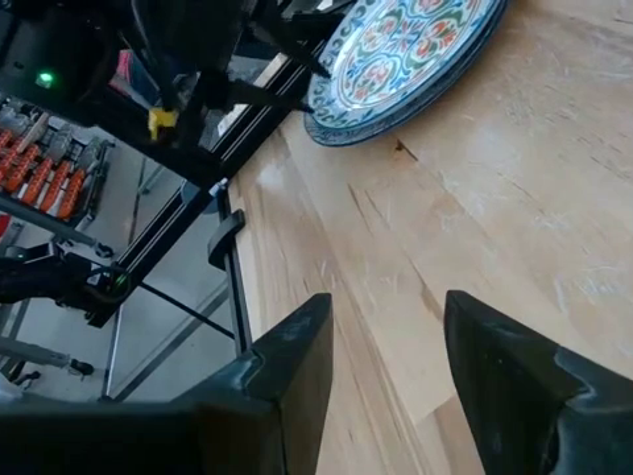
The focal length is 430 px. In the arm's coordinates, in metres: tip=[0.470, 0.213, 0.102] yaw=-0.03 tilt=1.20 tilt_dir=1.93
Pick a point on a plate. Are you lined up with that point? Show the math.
Plate: at (409, 53)
Where the gripper would land if lowered straight down: (561, 403)
Offset right in the picture ≈ -0.026 m
Offset up in the picture ≈ 0.269 m
Picture right, in the arm's axes = (cos(yaw), sin(yaw)) = (cos(-0.03), sin(-0.03)) = (1.000, -0.030)
Picture up, in the arm's axes = (-sin(yaw), cos(yaw)) = (0.030, 1.000)
Move = offset right × picture right + offset up × picture up = -0.026 × (1.000, -0.030) + 0.269 × (0.030, 1.000) = (-0.018, 0.270) m
Target = tip + move = (0.470, 0.213) + (-0.018, 0.270) = (0.452, 0.483) m
Distance to move = √((-0.018)² + 0.270²) = 0.271 m
Lined up (within 0.02 m)? 0.271 ≥ 0.02, so no
